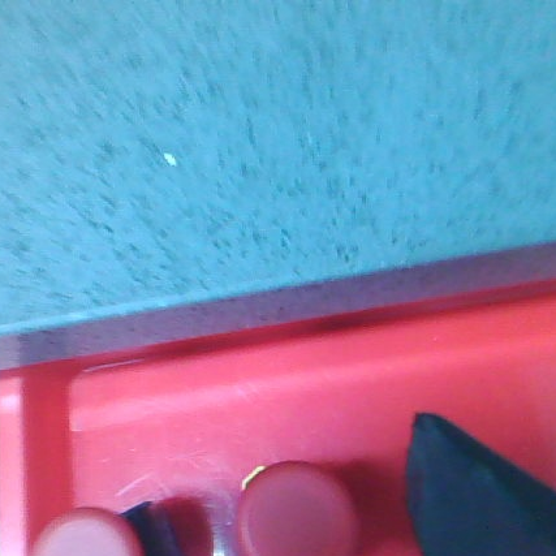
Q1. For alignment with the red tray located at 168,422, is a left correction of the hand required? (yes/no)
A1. Yes

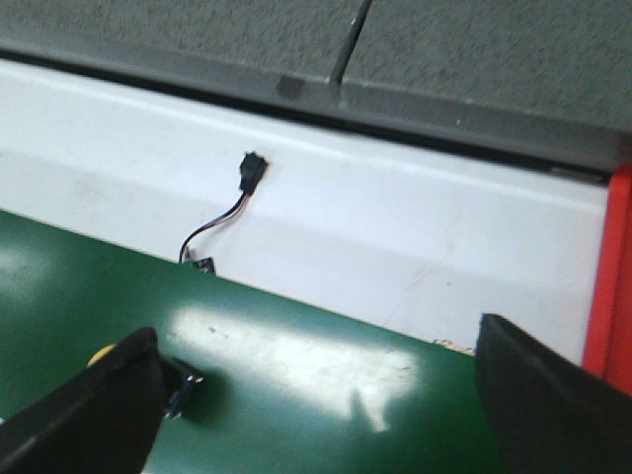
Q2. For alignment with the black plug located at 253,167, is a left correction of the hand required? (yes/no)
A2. Yes

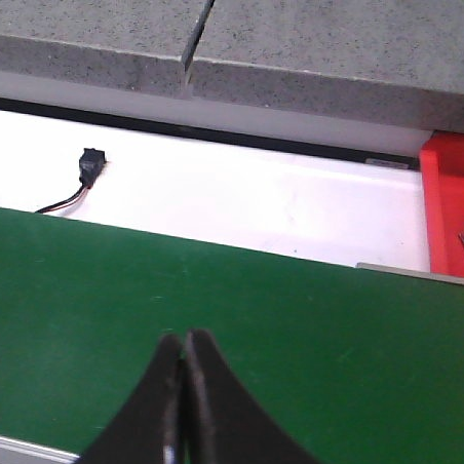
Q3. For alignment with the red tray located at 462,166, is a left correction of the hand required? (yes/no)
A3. No

